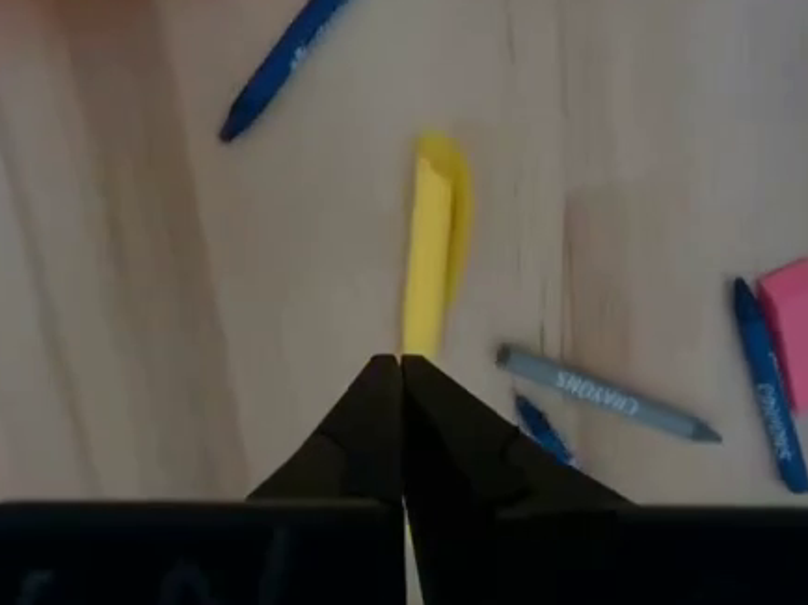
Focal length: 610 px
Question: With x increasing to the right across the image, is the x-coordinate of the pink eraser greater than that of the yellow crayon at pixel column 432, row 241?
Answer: yes

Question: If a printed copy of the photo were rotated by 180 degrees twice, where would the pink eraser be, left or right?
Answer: right

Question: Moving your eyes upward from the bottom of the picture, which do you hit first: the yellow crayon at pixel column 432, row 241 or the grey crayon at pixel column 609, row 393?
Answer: the grey crayon

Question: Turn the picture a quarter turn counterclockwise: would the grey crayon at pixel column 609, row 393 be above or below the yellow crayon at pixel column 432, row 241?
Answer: above

